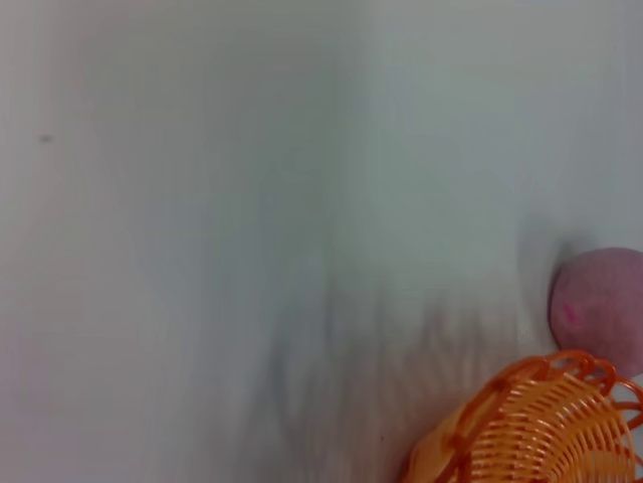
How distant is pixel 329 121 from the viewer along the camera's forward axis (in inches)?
8.49

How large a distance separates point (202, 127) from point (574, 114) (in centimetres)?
25.2

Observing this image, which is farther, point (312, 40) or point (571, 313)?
point (571, 313)

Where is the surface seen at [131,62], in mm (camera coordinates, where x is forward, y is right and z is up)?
(171, -51, 50)

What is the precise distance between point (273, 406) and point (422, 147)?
0.123m

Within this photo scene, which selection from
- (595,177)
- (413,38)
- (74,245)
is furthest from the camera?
(595,177)

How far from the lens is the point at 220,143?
18.4 centimetres

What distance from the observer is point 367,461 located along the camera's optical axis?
21.1 centimetres

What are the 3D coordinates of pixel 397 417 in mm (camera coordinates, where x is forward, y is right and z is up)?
(224, 30, -63)

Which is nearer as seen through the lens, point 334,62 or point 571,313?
point 334,62

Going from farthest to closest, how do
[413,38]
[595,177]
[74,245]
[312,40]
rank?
[595,177], [413,38], [312,40], [74,245]

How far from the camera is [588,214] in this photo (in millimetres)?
352

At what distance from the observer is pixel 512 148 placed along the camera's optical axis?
0.300 metres

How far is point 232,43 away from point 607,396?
190 millimetres

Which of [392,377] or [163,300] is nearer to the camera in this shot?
[163,300]

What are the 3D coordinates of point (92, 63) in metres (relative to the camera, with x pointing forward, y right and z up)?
(0.164, -0.059, 0.048)

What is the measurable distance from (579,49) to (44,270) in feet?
1.089

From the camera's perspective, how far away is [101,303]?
0.513 ft

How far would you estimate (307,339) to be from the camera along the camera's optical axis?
0.199 meters

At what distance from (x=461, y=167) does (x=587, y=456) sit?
12.6 centimetres

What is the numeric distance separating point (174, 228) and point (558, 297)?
19.4 cm

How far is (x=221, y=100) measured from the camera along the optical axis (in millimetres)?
186

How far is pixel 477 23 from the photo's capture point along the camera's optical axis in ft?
0.948
